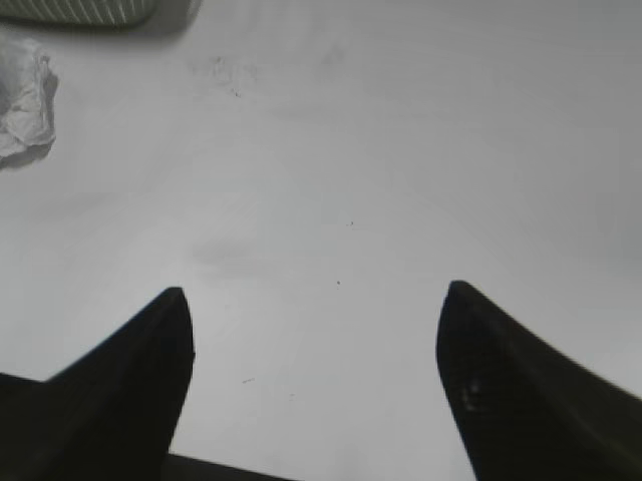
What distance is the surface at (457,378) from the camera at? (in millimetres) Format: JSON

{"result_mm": 109}

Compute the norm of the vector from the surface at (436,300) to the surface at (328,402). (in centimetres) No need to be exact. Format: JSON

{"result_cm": 11}

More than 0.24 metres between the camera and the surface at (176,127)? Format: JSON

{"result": true}

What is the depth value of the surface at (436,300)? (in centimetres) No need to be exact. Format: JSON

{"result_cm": 37}

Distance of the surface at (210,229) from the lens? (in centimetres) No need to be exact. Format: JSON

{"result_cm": 39}

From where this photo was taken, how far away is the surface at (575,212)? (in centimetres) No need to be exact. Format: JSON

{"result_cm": 42}

